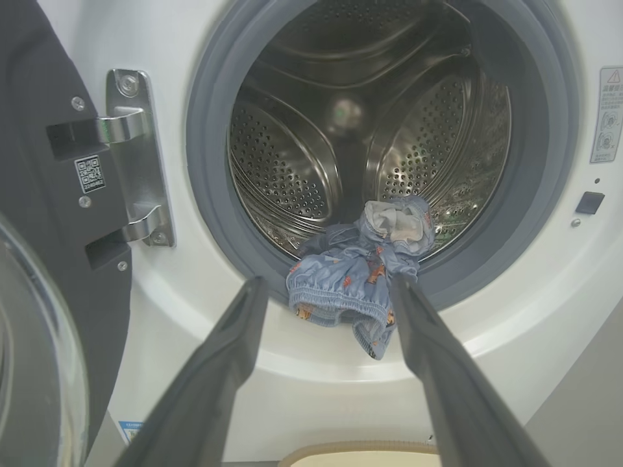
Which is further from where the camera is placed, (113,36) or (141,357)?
(141,357)

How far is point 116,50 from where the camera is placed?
0.222 meters

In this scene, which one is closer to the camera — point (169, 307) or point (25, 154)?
point (25, 154)

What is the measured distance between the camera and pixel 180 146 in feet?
0.837

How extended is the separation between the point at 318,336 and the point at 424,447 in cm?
21.3

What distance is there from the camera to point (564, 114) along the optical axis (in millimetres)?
244

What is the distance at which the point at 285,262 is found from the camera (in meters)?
0.360

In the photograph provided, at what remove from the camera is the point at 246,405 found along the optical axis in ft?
1.261

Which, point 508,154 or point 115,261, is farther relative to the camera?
point 508,154

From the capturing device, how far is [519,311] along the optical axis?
1.124 feet

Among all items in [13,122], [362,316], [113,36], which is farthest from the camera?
[362,316]

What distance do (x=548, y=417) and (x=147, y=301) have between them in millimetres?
727

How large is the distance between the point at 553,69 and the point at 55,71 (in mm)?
324

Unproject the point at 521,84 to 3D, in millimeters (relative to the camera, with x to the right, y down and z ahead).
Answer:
(180, -128, 260)

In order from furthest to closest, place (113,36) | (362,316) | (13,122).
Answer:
(362,316), (113,36), (13,122)

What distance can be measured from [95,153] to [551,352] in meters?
0.499

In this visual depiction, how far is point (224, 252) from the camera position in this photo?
300 mm

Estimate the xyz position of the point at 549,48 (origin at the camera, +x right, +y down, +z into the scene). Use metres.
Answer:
(0.177, -0.138, 0.222)

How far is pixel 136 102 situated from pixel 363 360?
34.0 centimetres

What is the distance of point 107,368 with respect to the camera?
24.1cm

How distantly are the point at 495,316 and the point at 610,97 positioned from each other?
0.793ft

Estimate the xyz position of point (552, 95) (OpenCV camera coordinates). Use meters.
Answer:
(0.192, -0.111, 0.239)

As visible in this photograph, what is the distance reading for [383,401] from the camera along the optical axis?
15.48 inches
